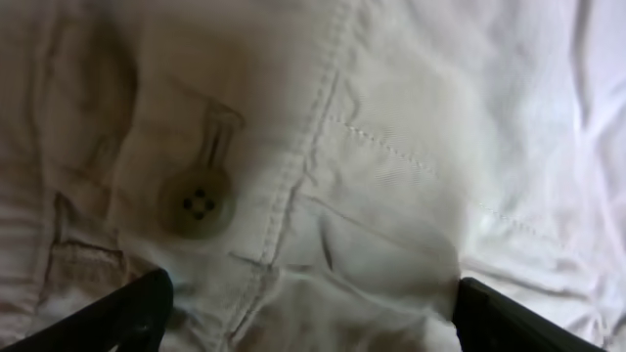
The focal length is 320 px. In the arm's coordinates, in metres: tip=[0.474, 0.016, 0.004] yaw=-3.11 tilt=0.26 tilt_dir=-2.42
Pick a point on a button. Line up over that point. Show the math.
Button: pixel (199, 203)
Where the gripper would land: (311, 289)
Offset right in the image ≈ -0.029 m
Offset up in the image ≈ 0.028 m
Image right, in the arm's axes = (cos(yaw), sin(yaw)) = (cos(-3.11), sin(-3.11)) = (-1.000, -0.032)
Image up, in the arm's axes = (-sin(yaw), cos(yaw)) = (0.032, -1.000)
Move = offset right × image right + offset up × image up = -0.029 × (-1.000, -0.032) + 0.028 × (0.032, -1.000) = (0.030, -0.027) m
Goal = tip + move = (0.474, 0.016) + (0.030, -0.027) = (0.504, -0.011) m
Length of the move = √(0.030² + (-0.027)²) = 0.040 m
Lined up before the move (within 0.02 m)? 0.040 ≥ 0.02, so no
